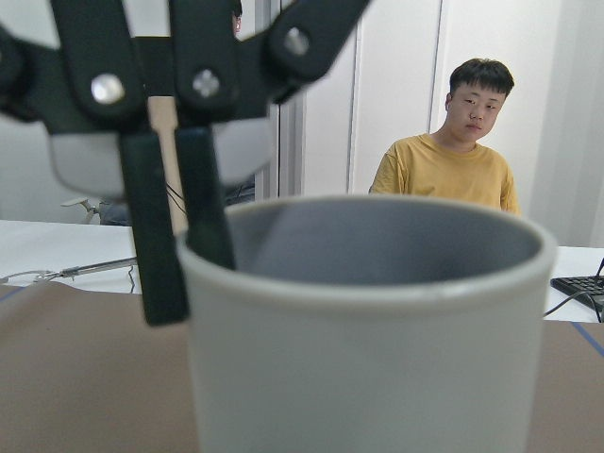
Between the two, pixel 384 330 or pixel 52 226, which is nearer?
pixel 384 330

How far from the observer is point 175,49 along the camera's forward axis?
0.302ft

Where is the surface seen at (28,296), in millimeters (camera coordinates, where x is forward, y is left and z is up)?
(627, 395, -103)

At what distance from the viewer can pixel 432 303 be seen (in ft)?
0.258

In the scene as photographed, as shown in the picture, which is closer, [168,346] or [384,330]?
[384,330]

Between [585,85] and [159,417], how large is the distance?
2642 mm

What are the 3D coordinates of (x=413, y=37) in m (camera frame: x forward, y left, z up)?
(2.273, -0.576, 0.979)

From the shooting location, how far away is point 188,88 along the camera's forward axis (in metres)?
0.092

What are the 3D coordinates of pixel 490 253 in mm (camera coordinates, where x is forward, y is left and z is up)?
(129, -55, -8)

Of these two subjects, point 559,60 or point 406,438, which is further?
point 559,60

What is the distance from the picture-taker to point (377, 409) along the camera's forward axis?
0.083 meters

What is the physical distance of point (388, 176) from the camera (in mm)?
1595

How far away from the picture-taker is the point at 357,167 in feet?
8.087

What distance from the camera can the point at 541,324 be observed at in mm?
102

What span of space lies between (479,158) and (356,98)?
3.168 ft

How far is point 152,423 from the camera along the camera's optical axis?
392 millimetres

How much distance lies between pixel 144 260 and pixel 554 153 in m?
2.708

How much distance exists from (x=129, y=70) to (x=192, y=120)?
1.6 cm

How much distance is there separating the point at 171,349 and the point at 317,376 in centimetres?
47.1

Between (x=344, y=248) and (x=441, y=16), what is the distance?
2442 millimetres

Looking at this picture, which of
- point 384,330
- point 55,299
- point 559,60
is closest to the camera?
point 384,330

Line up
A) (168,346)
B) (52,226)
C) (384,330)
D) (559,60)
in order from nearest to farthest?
1. (384,330)
2. (168,346)
3. (52,226)
4. (559,60)

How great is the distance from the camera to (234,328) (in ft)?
0.288
